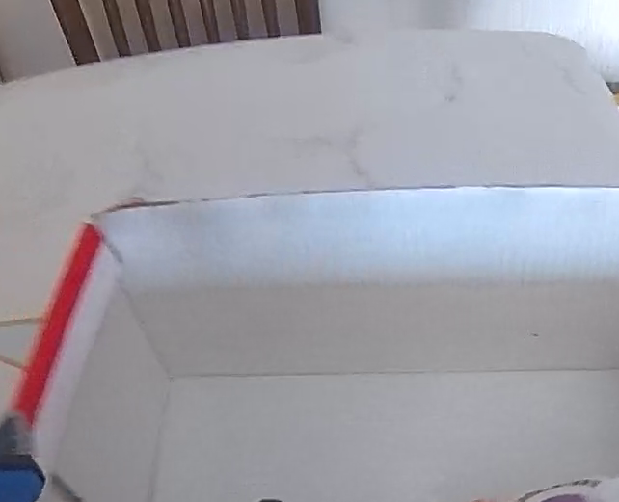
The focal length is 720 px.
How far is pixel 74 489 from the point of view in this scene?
250 millimetres

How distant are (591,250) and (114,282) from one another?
19.5 centimetres

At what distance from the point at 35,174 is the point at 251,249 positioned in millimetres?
308

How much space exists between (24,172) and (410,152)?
0.296m

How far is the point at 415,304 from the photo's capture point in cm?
29.8

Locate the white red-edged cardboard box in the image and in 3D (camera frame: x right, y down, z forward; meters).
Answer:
(441, 257), at (0.051, 0.002, 0.279)

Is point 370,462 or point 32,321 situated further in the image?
point 32,321

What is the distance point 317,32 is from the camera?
119.9 centimetres

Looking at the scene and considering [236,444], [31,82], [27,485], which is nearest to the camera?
[27,485]

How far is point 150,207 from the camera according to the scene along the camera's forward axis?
282 mm

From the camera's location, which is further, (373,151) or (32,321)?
(373,151)

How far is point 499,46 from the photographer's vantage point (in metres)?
0.533

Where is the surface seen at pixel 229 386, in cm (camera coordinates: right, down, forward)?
(-4.0, 6.5, 34.6)

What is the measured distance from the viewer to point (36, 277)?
17.36 inches

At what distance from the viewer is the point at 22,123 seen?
0.586 m

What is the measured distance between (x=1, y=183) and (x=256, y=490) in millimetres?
352

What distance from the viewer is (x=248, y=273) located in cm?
29.7

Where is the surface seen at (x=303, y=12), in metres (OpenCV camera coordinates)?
(-0.023, -0.401, 1.168)
